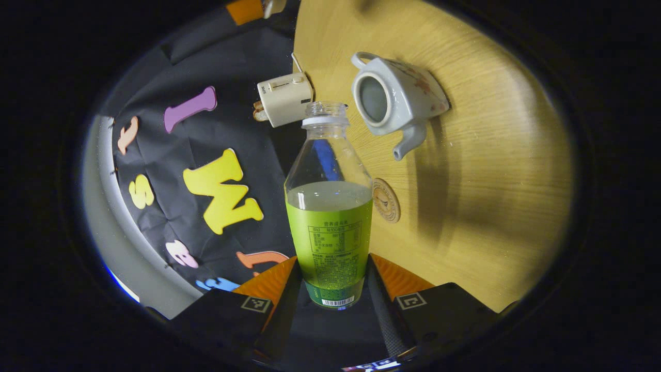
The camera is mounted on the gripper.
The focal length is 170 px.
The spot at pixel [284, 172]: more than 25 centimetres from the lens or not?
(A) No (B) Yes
(B)
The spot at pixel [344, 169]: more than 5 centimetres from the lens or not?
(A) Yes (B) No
(A)
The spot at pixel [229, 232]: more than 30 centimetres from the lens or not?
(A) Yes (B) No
(A)
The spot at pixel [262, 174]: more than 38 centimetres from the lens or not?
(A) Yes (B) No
(A)
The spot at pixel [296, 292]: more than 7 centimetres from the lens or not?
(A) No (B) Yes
(B)
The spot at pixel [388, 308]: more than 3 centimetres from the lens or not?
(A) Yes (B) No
(A)
